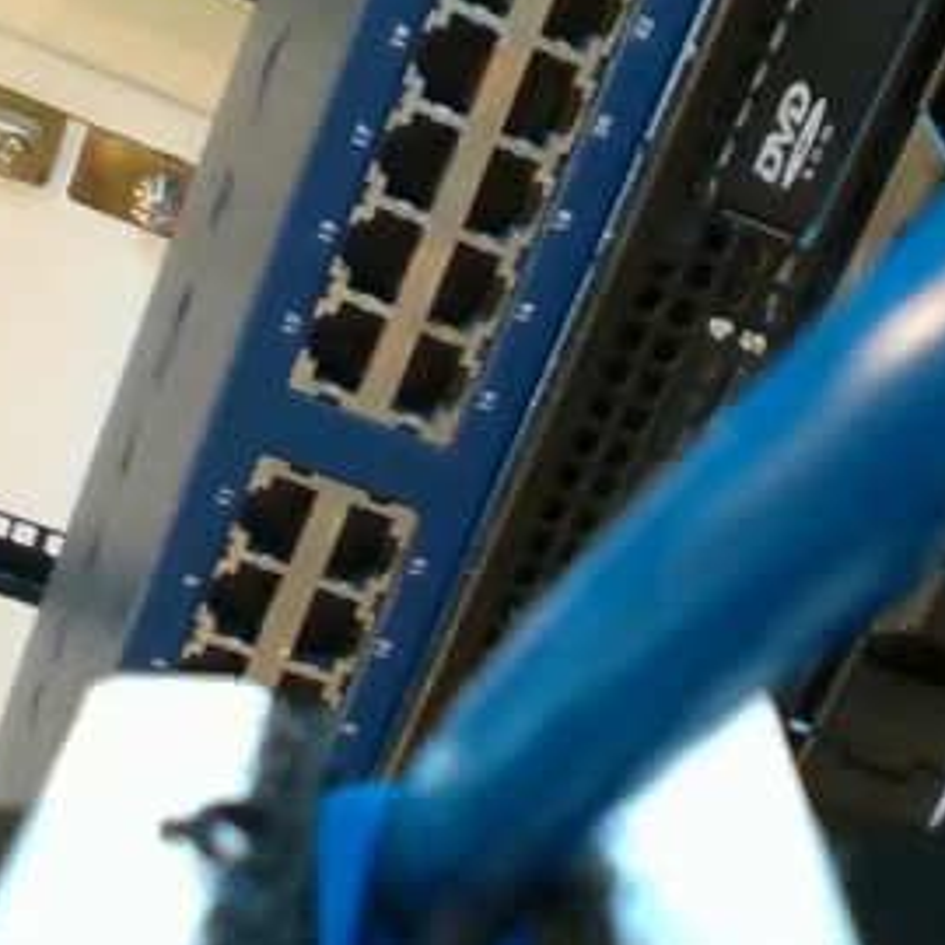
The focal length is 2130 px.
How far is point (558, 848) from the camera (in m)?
0.088
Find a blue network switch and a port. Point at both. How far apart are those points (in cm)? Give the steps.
Blue network switch: pixel (439, 113), depth ≈ 30.6 cm
Port: pixel (376, 253), depth ≈ 31.6 cm
Offset across the image ≈ 2.0 cm
Depth offset = 31.6 - 30.6 = 1.0 cm
Total distance = √(offset across the image² + depth offset²) = √(2.0² + 1.0²) = 2.2 cm
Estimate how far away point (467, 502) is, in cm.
33.1
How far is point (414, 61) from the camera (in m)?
0.303
